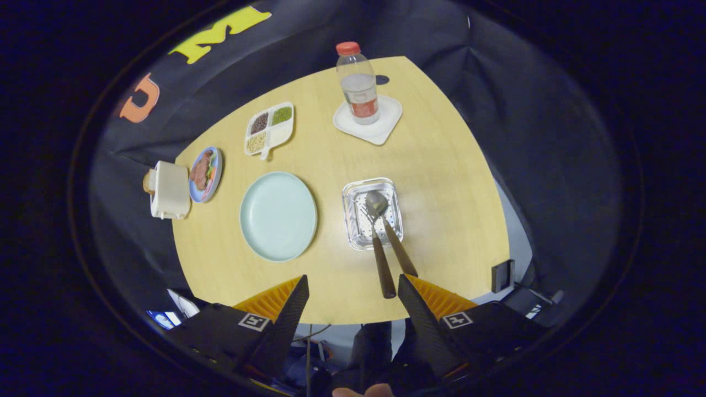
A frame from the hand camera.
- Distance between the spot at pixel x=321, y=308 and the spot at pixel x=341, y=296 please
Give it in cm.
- 6.3 centimeters
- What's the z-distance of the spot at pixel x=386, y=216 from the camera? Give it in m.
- 0.310 meters
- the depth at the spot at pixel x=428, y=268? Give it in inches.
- 11.1 inches
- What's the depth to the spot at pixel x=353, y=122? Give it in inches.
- 14.3 inches
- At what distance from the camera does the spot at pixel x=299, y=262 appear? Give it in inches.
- 13.1 inches
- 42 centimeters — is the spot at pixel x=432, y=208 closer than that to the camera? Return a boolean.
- true
